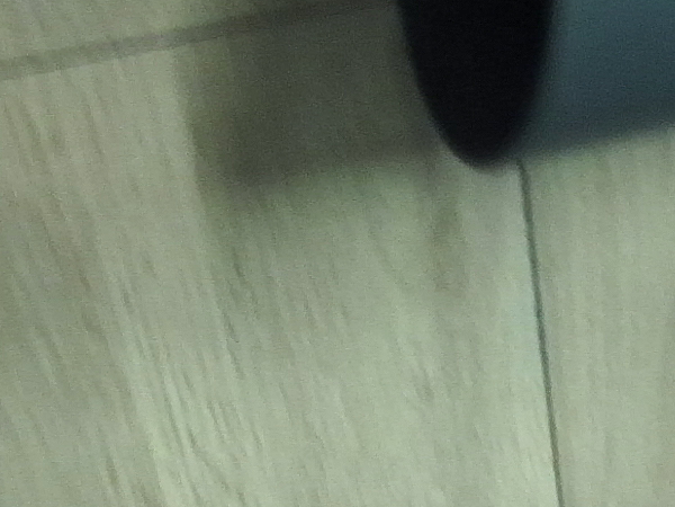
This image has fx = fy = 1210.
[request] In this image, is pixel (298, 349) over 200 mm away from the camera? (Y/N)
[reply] Y.
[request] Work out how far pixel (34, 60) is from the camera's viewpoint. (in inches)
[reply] 11.3 in.
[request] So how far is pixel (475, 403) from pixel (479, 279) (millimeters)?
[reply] 40 mm.
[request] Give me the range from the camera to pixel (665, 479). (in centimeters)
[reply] 37.8 cm.
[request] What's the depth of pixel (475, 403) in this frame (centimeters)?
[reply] 35.1 cm.
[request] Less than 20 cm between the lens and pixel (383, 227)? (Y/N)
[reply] N.
